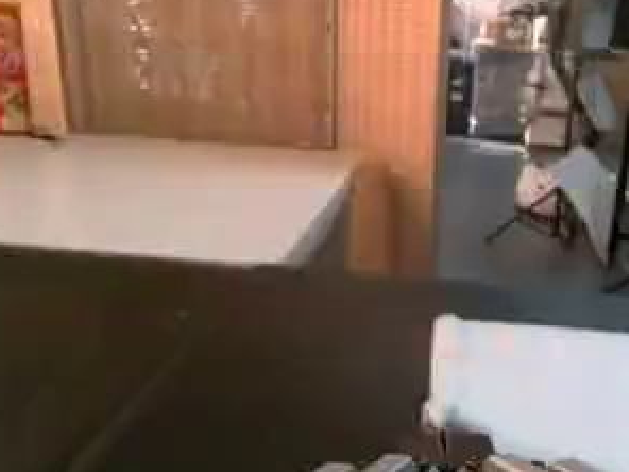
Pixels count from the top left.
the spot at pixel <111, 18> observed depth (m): 1.41
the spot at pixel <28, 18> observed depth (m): 1.41
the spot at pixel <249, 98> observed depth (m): 1.46
